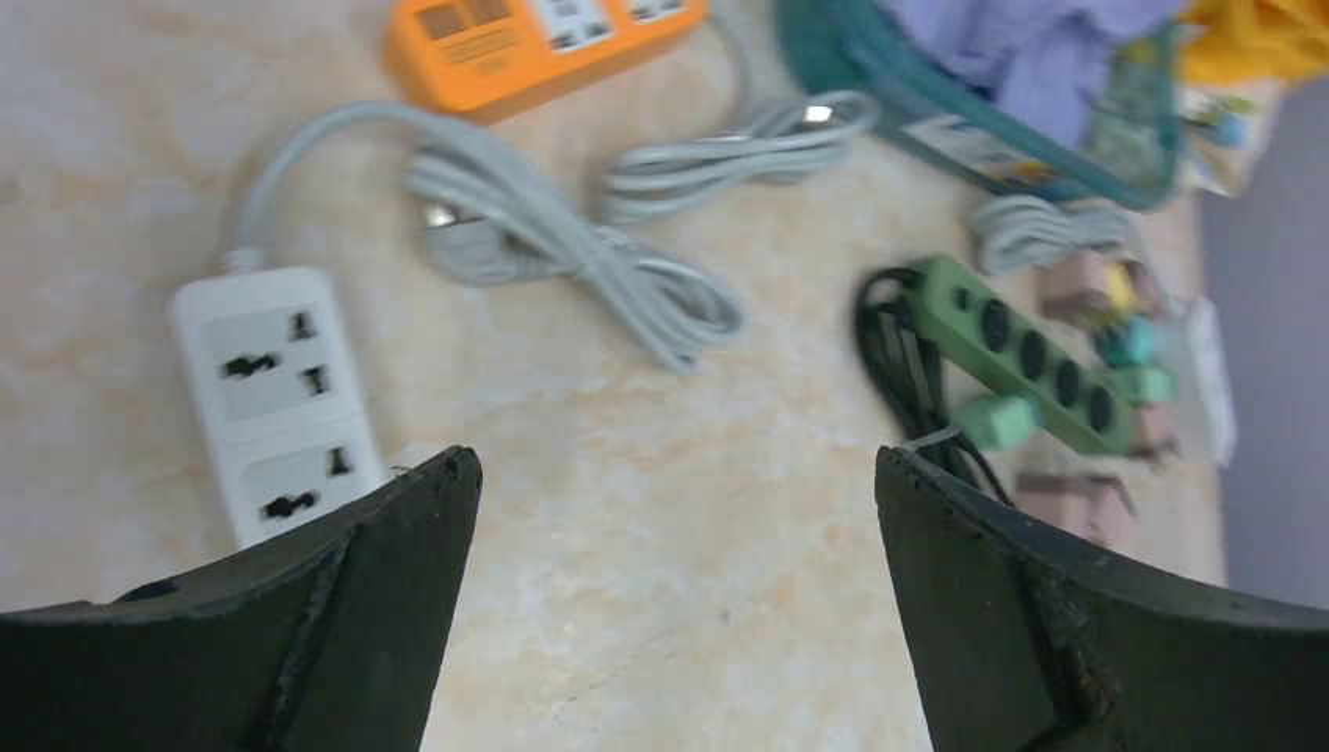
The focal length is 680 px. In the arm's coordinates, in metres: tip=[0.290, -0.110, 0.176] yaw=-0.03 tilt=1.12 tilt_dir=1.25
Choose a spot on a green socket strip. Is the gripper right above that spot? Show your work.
Green socket strip: pixel (984, 337)
Where the gripper would land: (483, 477)
Gap right in the image ≈ 0.312 m
Gap up in the image ≈ 0.092 m
Image right, in the arm's axes = (cos(yaw), sin(yaw)) = (cos(-0.03), sin(-0.03)) = (1.000, -0.030)
Image up, in the arm's axes = (-sin(yaw), cos(yaw)) = (0.030, 1.000)
Move = gap right × image right + gap up × image up = 0.312 × (1.000, -0.030) + 0.092 × (0.030, 1.000) = (0.315, 0.083) m
Goal = tip + move = (0.290, -0.110) + (0.315, 0.083) = (0.605, -0.027) m
Distance to move = √(0.315² + 0.083²) = 0.326 m
Lined up (within 0.02 m)? 0.326 ≥ 0.02, so no
